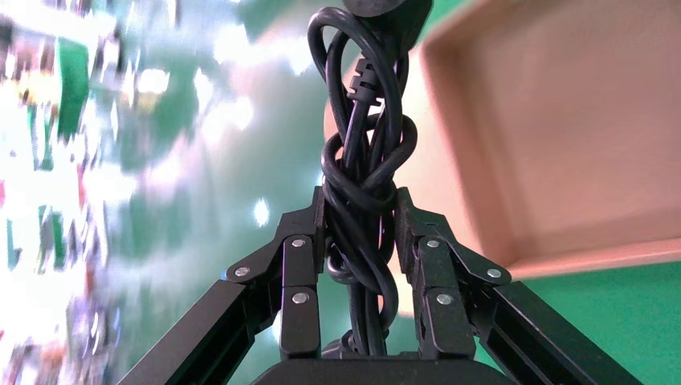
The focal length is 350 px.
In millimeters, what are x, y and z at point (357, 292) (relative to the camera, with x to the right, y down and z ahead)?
(7, 43, 158)

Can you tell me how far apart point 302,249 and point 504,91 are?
1.029 ft

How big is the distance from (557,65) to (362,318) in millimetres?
297

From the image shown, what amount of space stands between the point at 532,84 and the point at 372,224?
27.0cm

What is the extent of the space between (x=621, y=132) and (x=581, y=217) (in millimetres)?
77

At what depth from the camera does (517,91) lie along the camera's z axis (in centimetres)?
33.7

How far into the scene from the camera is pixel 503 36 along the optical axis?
343 mm

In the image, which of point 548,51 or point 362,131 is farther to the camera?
point 548,51

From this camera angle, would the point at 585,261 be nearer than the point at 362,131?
No

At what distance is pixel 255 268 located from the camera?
110 millimetres

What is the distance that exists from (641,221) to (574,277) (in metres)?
0.071

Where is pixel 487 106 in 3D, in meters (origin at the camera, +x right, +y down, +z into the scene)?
(0.150, -0.093, 0.359)

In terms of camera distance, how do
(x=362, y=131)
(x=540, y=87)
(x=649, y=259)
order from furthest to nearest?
(x=540, y=87), (x=649, y=259), (x=362, y=131)

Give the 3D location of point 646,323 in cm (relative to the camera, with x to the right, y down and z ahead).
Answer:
(24.6, 10.3, 27.9)

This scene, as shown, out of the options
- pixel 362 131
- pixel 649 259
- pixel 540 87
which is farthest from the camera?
pixel 540 87

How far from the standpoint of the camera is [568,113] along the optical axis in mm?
307

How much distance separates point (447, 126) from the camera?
352 mm

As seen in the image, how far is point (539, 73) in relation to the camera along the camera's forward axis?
1.057 feet

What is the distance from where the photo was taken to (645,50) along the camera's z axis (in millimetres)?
269

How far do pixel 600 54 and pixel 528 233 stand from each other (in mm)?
166

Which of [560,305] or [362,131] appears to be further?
[560,305]

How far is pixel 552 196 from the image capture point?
0.321m

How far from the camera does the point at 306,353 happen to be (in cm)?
8.1
